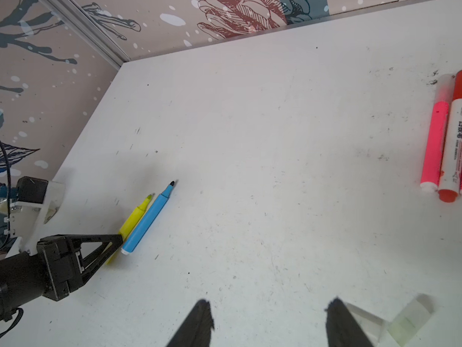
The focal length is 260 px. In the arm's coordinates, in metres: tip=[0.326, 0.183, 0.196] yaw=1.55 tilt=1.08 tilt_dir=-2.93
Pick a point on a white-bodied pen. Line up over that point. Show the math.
White-bodied pen: pixel (454, 139)
Going straight down, the gripper lands at: (345, 326)
Error right in the picture ≈ 0.135 m
Error up in the picture ≈ 0.146 m
Picture right, in the arm's axes = (cos(yaw), sin(yaw)) = (cos(1.55), sin(1.55)) = (0.021, 1.000)
Picture up, in the arm's axes = (-sin(yaw), cos(yaw)) = (-1.000, 0.021)
Move = error right · picture right + error up · picture up = 0.135 · (0.021, 1.000) + 0.146 · (-1.000, 0.021) = (-0.143, 0.138) m
Goal = tip + move = (0.326, 0.183) + (-0.143, 0.138) = (0.183, 0.321) m
Distance to move = √((-0.143)² + 0.138²) = 0.199 m
Lined up before the move (within 0.02 m)? 0.199 ≥ 0.02, so no
